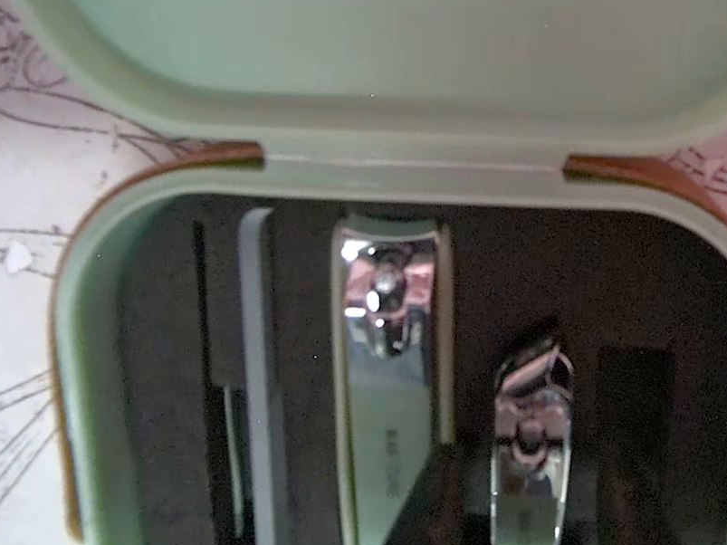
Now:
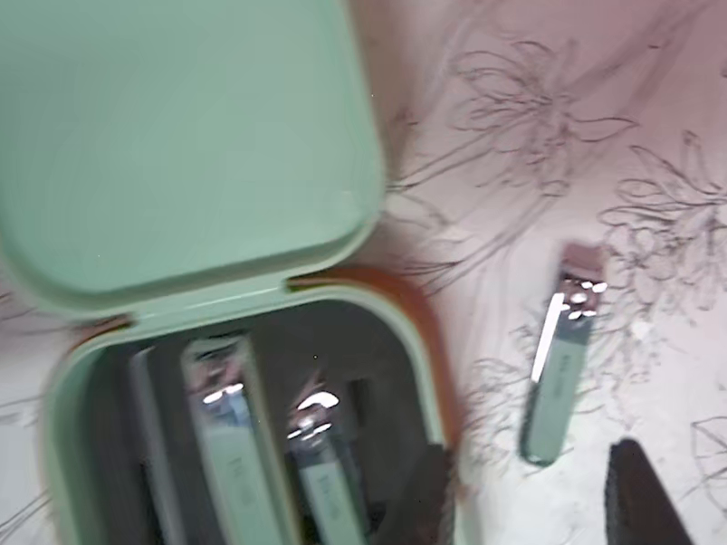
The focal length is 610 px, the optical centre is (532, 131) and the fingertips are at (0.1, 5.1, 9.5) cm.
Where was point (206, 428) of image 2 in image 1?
[354, 369]
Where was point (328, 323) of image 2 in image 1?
[611, 248]
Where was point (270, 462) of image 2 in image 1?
[441, 442]
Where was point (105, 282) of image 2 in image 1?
[207, 78]
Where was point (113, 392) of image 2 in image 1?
[193, 265]
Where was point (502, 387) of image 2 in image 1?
out of view
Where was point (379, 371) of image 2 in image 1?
[686, 347]
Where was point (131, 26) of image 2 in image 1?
out of view
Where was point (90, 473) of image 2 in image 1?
[123, 379]
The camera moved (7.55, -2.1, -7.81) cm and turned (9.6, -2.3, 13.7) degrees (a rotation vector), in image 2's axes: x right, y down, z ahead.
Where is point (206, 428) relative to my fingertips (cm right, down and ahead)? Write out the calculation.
Match in image 1: (354, 369)
Lens distortion: small
Without the rotation = (354, 369) rotated by (-9.6, 2.3, -13.7) degrees = (444, 529)
Disparity in x = 444 - 206 = 238 px
Pixels from centre = 444 - 532 = -88 px
Depth = (focal length · move right - pixels from centre · move ahead) / disparity = (610 · 7.55 - (-88) · (-7.81)) / 238 = (4605.5 - 687.28) / 238 = 3918.22 / 238 = 16.5 cm
Right of the camera ≈ -8.8 cm
Down from the camera ≈ 7.5 cm
From the fingertips = (right, down, depth) - fingertips = (-8.8, 7.5, 16.5) - (0.1, 5.1, 9.5) = (-8.9, 2.4, 7.0) cm
Would the fingertips close on that exact spot? no
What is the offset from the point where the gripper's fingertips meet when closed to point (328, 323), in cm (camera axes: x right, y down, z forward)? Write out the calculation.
Match in image 1: (611, 248)
Lens distortion: small
Without the rotation = (611, 248) rotated by (-9.6, 2.3, -13.7) degrees = (679, 332)
Disparity in x = 679 - 328 = 351 px
Pixels from centre = 679 - 532 = 147 px
Depth = (focal length · move right - pixels from centre · move ahead) / disparity = (610 · 7.55 - 147 · (-7.81)) / 351 = (4605.5 - (-1148.07)) / 351 = 5753.57 / 351 = 16.4 cm
Right of the camera ≈ -5.5 cm
Down from the camera ≈ 4.8 cm
From the fingertips = (right, down, depth) - fingertips = (-5.5, 4.8, 16.4) - (0.1, 5.1, 9.5) = (-5.6, -0.3, 6.9) cm
Would the fingertips close on that exact spot? no
